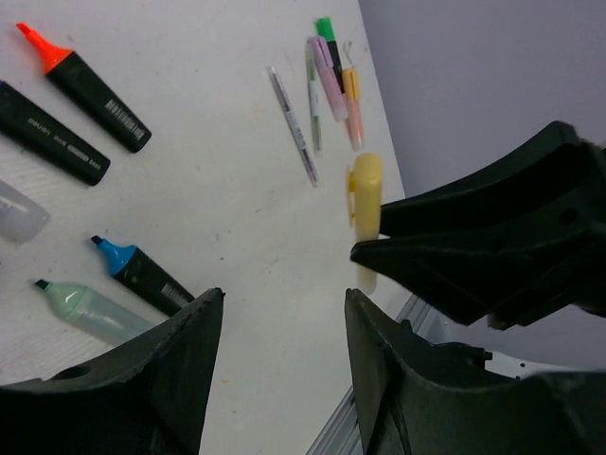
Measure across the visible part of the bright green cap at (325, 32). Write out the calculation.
Physical size ≈ 3.1 cm
Edge pixels: (322, 18), (327, 40)
Size in the image = √((327 - 322)² + (40 - 18)²) = 23 px
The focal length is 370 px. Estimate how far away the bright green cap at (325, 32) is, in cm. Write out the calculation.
Depth = focal length · physical size / size in the image = 370 · 3.1 / 23 = 49.9 cm
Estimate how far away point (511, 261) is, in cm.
17.1
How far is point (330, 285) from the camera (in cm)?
48.6
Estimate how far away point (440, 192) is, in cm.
21.5
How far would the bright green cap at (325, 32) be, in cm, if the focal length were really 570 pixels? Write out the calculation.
Depth = focal length · physical size / size in the image = 570 · 3.1 / 23 = 76.8 cm
